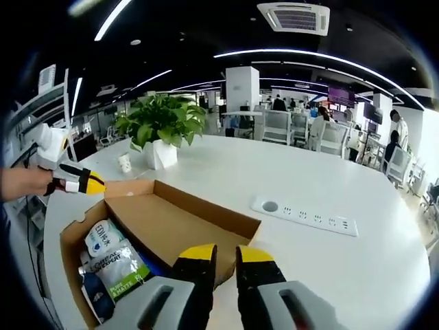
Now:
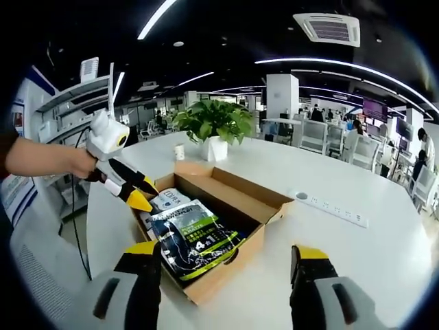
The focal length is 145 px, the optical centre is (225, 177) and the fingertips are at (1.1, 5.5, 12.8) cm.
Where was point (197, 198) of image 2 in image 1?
[128, 236]
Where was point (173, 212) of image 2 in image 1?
[100, 261]
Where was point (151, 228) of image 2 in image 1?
[83, 283]
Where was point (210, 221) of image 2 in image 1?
[139, 276]
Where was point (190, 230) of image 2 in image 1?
[119, 290]
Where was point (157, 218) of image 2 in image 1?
[86, 270]
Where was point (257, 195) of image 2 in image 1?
[210, 217]
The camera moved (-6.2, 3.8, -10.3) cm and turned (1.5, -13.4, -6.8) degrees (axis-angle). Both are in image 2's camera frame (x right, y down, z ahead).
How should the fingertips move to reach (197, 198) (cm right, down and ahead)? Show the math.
In image 1: (128, 236)
Lens distortion: too large to triangulate
Estimated depth ≈ 32.1 cm
Right of the camera ≈ -6.2 cm
Down from the camera ≈ 4.8 cm
From the fingertips = (right, down, depth) − fingertips = (-6.2, 4.8, 32.1) − (1.1, 5.5, 12.8) = (-7.3, -0.7, 19.3) cm
Between the fingers? no
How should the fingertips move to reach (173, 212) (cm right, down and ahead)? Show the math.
In image 1: (100, 261)
Lens distortion: too large to triangulate
Estimated depth ≈ 27.0 cm
Right of the camera ≈ -10.4 cm
Down from the camera ≈ 7.0 cm
From the fingertips = (right, down, depth) − fingertips = (-10.4, 7.0, 27.0) − (1.1, 5.5, 12.8) = (-11.5, 1.5, 14.2) cm
Between the fingers? no
